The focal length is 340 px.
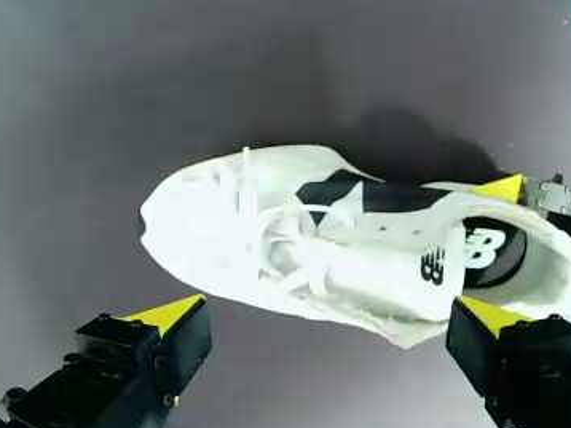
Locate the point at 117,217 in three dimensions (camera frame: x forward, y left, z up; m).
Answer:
(0.282, 0.154, -0.007)

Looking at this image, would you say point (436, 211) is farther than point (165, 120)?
No

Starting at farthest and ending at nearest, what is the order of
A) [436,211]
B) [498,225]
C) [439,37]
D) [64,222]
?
[64,222] > [439,37] > [498,225] > [436,211]

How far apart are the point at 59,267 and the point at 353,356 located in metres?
0.31

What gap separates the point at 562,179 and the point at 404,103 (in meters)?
0.16

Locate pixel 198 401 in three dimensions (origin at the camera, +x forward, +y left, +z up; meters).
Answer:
(0.299, 0.093, -0.191)

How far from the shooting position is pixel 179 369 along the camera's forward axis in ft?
0.29

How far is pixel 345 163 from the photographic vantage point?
236mm

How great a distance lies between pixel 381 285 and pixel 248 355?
173 mm

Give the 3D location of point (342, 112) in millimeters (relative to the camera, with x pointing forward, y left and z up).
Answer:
(243, -42, 76)

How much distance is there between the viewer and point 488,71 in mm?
220

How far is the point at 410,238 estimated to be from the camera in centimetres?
15.4

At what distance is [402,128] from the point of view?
0.24m

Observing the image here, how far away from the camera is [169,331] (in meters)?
0.09

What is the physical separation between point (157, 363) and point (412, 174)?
0.22 metres

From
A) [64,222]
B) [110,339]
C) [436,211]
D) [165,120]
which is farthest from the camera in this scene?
[64,222]

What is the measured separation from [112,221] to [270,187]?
17.5 cm

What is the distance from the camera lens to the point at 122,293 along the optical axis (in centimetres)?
29.2

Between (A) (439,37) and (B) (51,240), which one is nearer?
(A) (439,37)

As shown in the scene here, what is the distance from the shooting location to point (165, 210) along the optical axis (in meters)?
0.21

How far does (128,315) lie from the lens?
29.5 centimetres

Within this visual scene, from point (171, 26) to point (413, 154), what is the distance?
0.23 m

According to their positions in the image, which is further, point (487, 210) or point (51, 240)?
point (51, 240)
